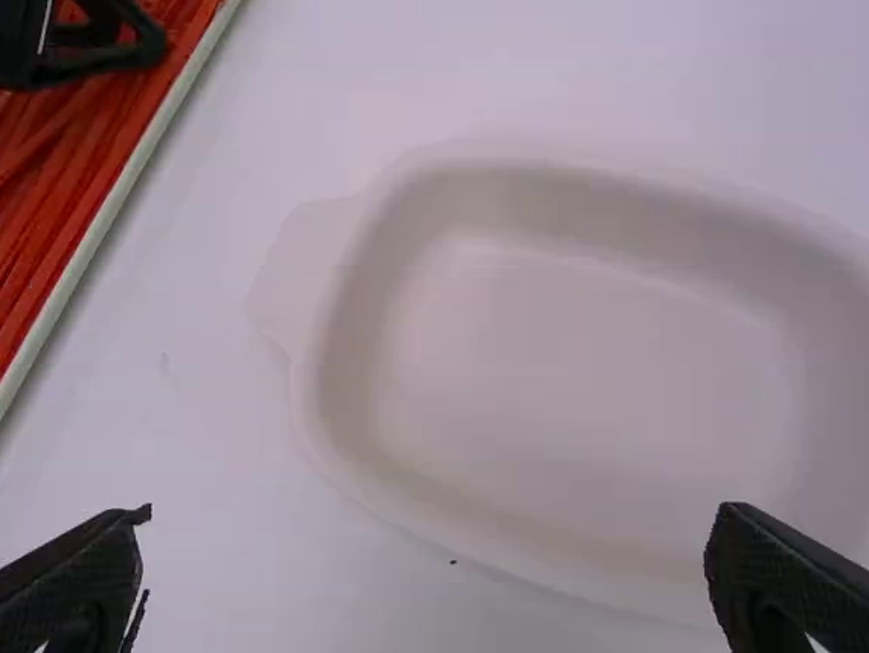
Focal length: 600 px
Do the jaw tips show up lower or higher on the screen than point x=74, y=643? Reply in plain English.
The jaw tips are higher in the image.
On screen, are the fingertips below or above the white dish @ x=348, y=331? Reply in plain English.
In the image, the fingertips are below the white dish @ x=348, y=331.
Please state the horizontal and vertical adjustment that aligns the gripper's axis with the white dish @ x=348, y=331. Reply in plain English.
The alignment correction needed for the white dish @ x=348, y=331 in the gripper's frame is 2.9 centimeters to the left and 2.6 centimeters down.
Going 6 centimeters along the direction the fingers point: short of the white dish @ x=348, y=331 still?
Yes.
